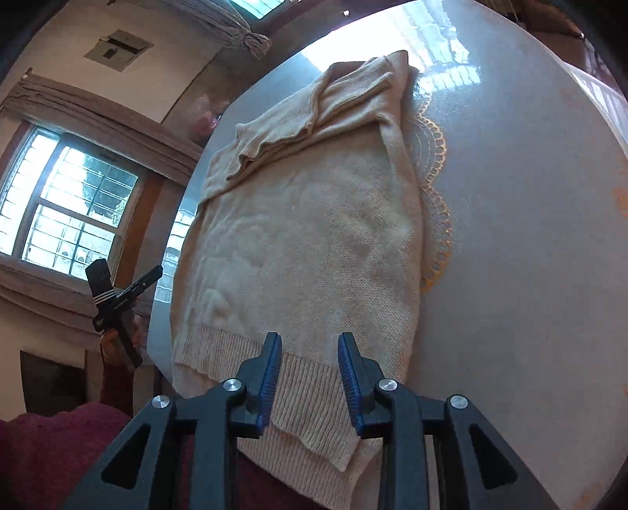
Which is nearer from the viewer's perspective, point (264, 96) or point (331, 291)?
point (331, 291)

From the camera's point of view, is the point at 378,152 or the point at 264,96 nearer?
the point at 378,152

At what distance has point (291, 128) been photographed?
268 millimetres

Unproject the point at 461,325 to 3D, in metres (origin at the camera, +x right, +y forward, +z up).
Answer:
(0.101, 0.135, -0.033)

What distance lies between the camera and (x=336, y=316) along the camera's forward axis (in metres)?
0.189

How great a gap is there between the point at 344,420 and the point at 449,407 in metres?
0.111

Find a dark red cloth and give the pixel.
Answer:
[59, 450]

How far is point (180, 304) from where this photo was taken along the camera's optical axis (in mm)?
401

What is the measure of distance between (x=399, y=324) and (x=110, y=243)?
6.796 ft

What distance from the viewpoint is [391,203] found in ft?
0.596

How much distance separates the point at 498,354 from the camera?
11.2 cm

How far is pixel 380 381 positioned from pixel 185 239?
465 millimetres

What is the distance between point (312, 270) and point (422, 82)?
245 mm

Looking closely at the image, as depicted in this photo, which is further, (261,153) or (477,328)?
(261,153)

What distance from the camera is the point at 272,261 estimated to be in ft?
0.850

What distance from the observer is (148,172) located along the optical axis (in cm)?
154.3

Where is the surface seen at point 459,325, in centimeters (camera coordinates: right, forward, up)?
(10.0, 13.6, -3.3)

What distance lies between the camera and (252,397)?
0.075 metres
